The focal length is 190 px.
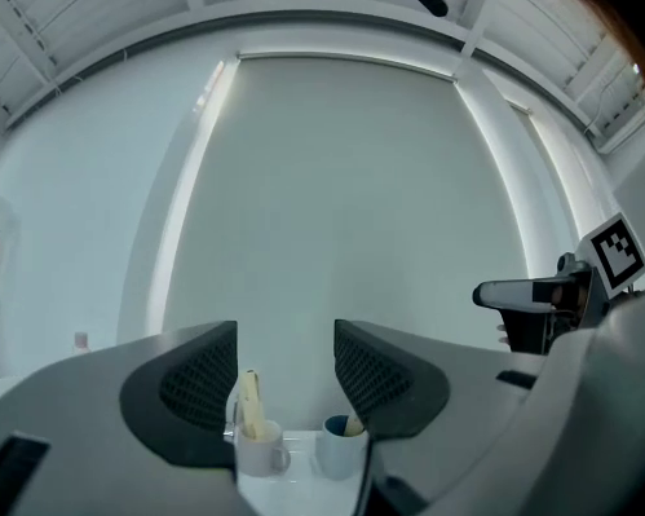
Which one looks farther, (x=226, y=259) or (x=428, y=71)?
(x=428, y=71)

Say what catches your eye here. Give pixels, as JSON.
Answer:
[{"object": "cup", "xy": [257, 448]}]

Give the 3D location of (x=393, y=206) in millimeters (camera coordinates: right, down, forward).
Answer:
(281, -195, 737)

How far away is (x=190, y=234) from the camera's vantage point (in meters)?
0.597

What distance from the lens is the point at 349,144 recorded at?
773 millimetres

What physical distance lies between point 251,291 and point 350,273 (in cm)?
32.8

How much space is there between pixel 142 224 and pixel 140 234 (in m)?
0.033

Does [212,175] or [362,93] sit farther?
[362,93]

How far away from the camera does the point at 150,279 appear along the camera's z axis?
0.480 metres

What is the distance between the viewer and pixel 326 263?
65.1 centimetres

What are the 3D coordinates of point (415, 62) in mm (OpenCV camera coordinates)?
(758, -1375, 972)

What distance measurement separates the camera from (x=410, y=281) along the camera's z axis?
26.96 inches

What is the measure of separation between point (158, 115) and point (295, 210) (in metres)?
0.726

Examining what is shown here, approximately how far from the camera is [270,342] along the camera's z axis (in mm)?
575

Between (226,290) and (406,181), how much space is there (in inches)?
31.97

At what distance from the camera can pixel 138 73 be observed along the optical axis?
0.555 metres

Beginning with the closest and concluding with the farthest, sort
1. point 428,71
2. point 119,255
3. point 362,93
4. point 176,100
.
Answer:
point 119,255, point 176,100, point 362,93, point 428,71

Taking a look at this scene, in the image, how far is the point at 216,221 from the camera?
62.1cm
